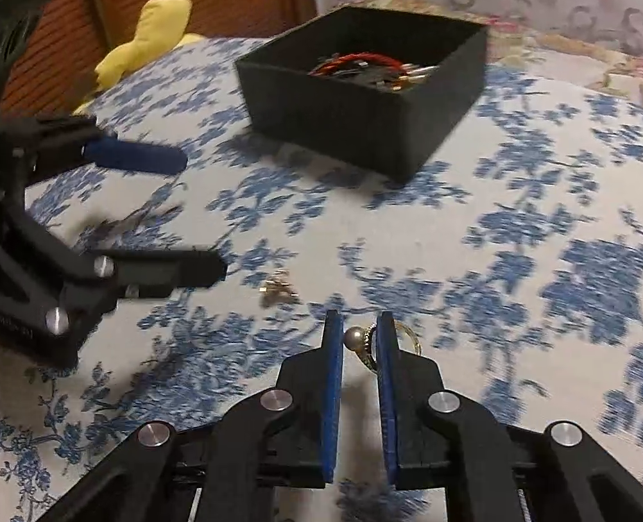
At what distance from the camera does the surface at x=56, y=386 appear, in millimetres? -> That's 166 mm.
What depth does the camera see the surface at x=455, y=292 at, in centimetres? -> Approximately 16.6 cm.
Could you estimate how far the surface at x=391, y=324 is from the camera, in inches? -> I'd say 4.6 in.
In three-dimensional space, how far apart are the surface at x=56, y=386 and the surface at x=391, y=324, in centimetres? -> The distance is about 17.4 cm.
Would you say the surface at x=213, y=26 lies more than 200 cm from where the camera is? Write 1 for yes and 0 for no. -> 0
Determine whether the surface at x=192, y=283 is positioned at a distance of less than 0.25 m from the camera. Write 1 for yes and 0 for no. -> 1
